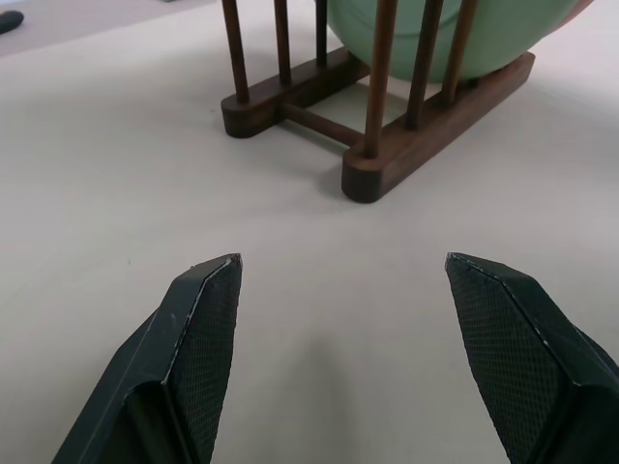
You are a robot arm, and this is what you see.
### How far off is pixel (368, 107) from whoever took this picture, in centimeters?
17.5 cm

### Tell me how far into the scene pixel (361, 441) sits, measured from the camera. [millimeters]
112 mm

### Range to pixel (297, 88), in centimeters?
25.5 cm

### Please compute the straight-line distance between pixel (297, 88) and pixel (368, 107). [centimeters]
9.6 cm

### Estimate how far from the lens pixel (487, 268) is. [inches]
3.4 in

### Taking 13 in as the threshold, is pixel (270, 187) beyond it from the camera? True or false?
false

